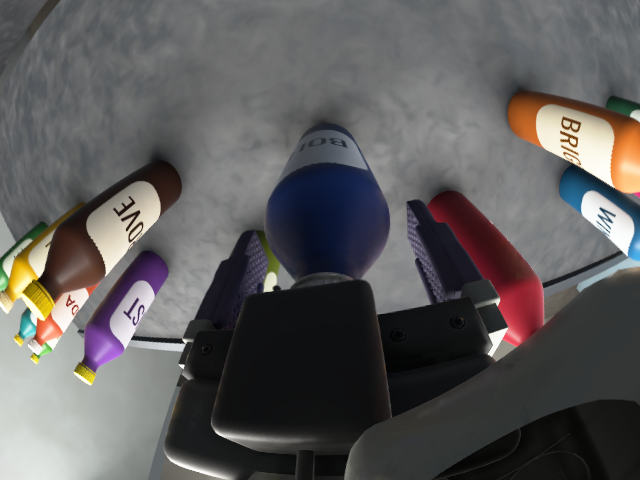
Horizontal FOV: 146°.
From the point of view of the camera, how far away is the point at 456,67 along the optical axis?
0.738 feet

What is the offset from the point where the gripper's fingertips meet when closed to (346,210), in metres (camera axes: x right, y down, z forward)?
(0.004, -0.009, -0.047)

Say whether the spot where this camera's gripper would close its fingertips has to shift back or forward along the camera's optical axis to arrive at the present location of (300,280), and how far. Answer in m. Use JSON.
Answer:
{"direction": "back", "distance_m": 0.069}

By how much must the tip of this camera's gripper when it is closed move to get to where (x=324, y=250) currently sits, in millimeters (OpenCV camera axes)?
(-6, 8, -56)

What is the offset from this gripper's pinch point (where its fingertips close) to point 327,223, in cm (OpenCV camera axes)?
(-0.5, -0.3, -5.1)

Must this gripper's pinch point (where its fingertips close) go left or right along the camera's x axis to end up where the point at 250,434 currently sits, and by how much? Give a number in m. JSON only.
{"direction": "left", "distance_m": 0.019}

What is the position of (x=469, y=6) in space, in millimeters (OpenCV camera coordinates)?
(185, -289, 173)

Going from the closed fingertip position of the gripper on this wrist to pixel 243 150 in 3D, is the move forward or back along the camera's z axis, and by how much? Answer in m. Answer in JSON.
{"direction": "forward", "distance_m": 0.139}

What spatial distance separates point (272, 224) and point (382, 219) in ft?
0.184

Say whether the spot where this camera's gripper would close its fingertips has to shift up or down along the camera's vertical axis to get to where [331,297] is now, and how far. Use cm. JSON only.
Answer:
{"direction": "down", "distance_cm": 1.6}

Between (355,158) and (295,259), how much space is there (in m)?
0.080

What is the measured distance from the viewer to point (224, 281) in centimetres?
11.7

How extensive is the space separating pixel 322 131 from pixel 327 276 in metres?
0.172

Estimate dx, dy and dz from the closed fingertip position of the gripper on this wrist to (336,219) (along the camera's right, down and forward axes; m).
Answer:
(-0.001, -0.005, -0.050)

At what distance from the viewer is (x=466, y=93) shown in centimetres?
24.2

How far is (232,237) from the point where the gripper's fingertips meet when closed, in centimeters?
25.7

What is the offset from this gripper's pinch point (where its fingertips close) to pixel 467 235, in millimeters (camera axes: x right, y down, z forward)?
(149, -1, 78)

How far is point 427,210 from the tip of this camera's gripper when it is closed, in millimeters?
60

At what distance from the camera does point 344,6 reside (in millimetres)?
195

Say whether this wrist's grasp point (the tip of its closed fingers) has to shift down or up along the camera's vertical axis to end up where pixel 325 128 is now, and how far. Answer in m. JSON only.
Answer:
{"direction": "up", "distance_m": 0.107}
